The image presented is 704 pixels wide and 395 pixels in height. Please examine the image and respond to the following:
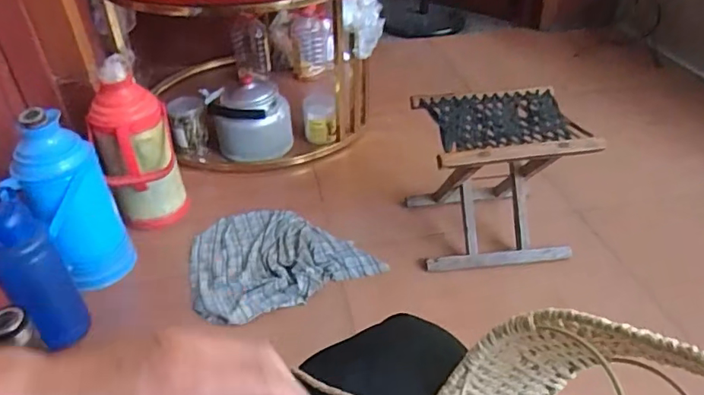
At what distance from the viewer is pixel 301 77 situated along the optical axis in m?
1.91

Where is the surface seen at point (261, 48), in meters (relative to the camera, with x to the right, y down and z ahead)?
(-0.307, -0.505, 1.788)

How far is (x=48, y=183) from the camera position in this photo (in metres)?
0.95

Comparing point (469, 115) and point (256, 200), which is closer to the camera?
point (469, 115)

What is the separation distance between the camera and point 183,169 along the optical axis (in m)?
1.40

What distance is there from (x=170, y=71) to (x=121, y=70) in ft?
2.69

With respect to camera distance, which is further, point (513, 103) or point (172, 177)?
point (172, 177)

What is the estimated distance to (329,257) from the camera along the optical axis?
115.6 centimetres

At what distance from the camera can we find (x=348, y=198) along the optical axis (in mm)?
1351

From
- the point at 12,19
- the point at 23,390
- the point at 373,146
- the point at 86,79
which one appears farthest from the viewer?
the point at 373,146

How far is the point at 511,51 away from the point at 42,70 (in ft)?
4.74

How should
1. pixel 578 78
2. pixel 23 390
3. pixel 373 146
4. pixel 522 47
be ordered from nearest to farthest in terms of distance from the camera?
pixel 23 390 < pixel 373 146 < pixel 578 78 < pixel 522 47

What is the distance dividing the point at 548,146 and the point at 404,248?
0.38m

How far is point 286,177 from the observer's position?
4.606 feet

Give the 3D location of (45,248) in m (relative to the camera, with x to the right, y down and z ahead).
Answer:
(-0.519, 0.086, 0.898)

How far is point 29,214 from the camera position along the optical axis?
0.89m

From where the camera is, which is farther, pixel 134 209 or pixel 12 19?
pixel 134 209

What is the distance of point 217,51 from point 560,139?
1.26 meters

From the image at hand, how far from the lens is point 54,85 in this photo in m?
1.17

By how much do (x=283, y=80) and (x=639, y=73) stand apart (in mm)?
1132

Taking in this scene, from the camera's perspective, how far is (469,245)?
1.12 m

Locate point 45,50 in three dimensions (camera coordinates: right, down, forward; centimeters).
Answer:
(-65.6, -31.5, 113.2)

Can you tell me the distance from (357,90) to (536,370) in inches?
56.41
